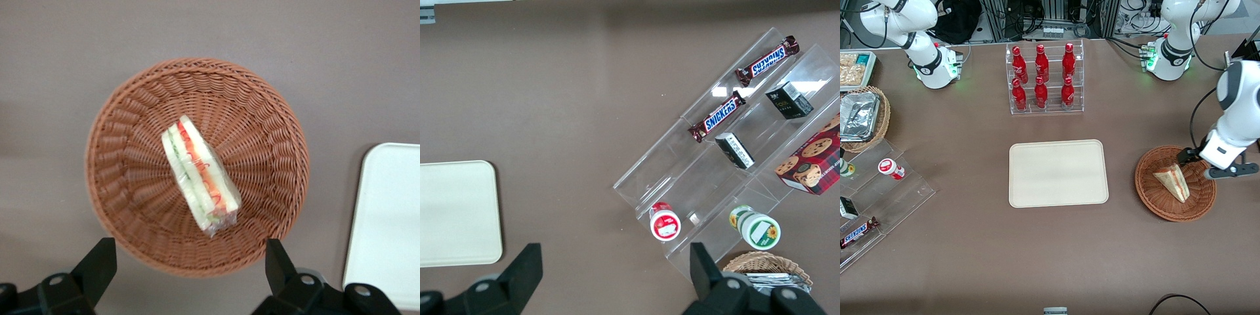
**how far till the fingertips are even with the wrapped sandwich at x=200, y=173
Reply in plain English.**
About 128 millimeters.

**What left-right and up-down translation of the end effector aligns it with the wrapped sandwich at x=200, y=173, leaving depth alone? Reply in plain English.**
Correction is 0 millimeters right and 17 millimeters up.

